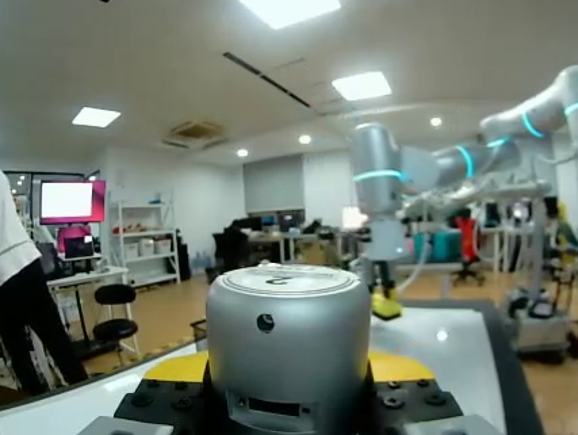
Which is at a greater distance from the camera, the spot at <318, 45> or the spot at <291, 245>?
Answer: spot at <291, 245>
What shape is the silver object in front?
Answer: Roughly cylindrical
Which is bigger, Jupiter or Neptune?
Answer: Jupiter
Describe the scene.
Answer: A silver, rounded device with yellow and black parts around its base fills the foreground, in front of a white tabletop. A robot arm with glowing blue rings reaches in from the right. Behind are a person at the left edge, a bright screen, shelves and desks in a room with lit ceiling panels.
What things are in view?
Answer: Robot arm, person, screen, stools, shelves, table, ceiling lights
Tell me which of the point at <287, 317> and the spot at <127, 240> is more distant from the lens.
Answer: spot at <127, 240>
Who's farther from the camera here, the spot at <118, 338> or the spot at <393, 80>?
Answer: spot at <393, 80>
